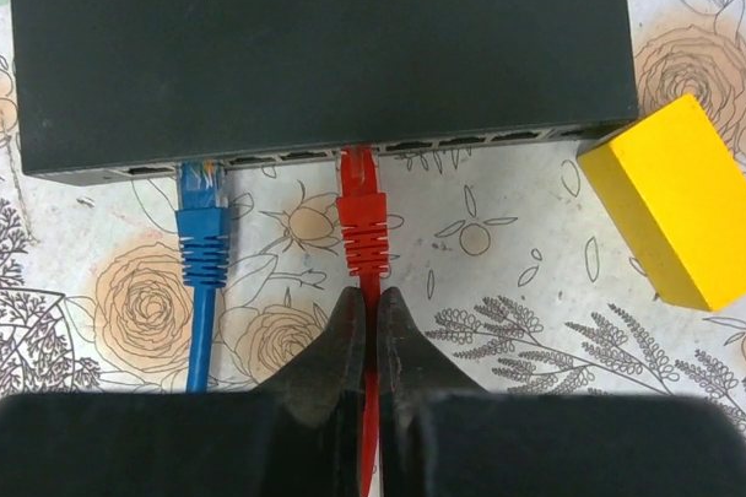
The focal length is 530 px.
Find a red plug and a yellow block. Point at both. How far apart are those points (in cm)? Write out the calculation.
Red plug: pixel (361, 203), depth ≈ 13.8 cm
Yellow block: pixel (708, 246), depth ≈ 13.0 cm
Gap across the image ≈ 8.7 cm
Depth gap = 13.8 - 13.0 = 0.8 cm
Total distance = sqrt(gap across the image^2 + depth gap^2) = sqrt(8.7^2 + 0.8^2) = 8.7 cm
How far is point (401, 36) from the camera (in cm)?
13.3
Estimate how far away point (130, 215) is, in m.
0.160
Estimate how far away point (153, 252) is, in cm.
16.0
